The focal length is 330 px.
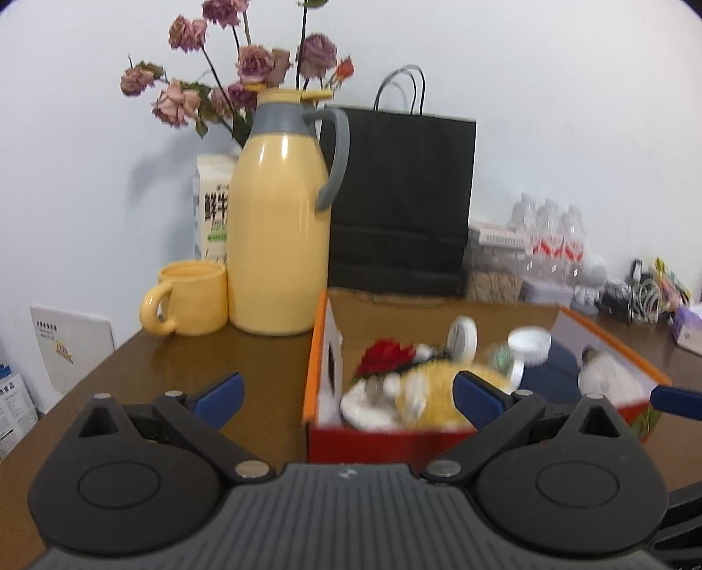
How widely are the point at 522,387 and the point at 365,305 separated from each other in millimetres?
198

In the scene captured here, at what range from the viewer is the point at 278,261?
37.8cm

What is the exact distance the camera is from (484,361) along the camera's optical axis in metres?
0.371

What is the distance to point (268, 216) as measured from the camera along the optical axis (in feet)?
1.188

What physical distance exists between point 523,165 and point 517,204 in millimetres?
86

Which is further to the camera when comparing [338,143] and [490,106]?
[490,106]

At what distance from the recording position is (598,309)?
0.601 m

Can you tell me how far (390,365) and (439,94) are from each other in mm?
531

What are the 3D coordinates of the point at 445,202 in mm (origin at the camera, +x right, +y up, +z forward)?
(152, 144, 492)

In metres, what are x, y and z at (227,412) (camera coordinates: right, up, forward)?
(-0.047, -0.046, 0.115)

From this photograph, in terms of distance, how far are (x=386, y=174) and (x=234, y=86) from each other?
268 millimetres

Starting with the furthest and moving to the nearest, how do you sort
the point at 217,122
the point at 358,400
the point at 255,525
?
the point at 217,122
the point at 358,400
the point at 255,525

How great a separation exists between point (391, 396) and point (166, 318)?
1.001 ft

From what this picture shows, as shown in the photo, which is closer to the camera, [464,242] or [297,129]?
[297,129]

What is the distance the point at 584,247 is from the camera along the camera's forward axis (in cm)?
61.5

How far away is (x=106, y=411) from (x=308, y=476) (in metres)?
0.063

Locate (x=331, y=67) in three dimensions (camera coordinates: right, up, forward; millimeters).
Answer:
(-24, 316, 380)

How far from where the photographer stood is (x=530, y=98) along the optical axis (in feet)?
1.716

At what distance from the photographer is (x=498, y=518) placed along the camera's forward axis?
0.138 feet

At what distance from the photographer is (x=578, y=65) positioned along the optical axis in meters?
0.478

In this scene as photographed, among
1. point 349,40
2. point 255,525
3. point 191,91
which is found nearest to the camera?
point 255,525

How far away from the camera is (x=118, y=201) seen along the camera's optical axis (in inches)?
23.78

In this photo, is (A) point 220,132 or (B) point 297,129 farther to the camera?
(A) point 220,132
